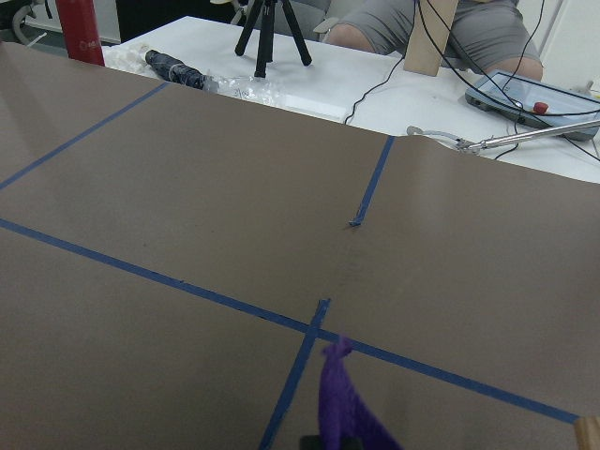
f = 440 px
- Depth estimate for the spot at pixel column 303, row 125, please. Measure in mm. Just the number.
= 689
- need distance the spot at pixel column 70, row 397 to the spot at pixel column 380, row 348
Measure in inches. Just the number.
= 9.9
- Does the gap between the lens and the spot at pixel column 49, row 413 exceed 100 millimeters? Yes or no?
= yes
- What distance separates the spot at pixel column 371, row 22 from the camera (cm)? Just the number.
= 136.2
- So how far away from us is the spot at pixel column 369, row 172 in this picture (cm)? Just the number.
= 59.8
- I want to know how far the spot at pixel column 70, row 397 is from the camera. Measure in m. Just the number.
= 0.328
